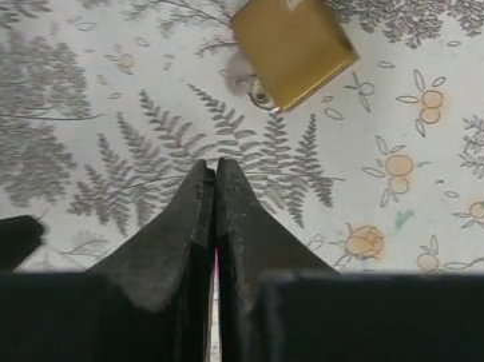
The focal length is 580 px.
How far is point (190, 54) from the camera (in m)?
0.314
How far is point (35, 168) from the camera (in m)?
0.352
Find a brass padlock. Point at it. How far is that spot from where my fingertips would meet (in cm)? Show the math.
Where the fingertips would meet: pixel (216, 174), depth: about 14.9 cm
Brass padlock: pixel (294, 43), depth: about 27.3 cm
Ahead = object depth - fingertip depth = 27.3 - 14.9 = 12.4 cm
Right of the fingertips: about 3.6 cm
Down from the fingertips: about -4.6 cm
Total distance = sqrt(ahead^2 + right^2 + down^2) = sqrt(12.4^2 + 3.6^2 + (-4.6)^2) = 13.7 cm
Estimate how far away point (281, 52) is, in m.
0.277
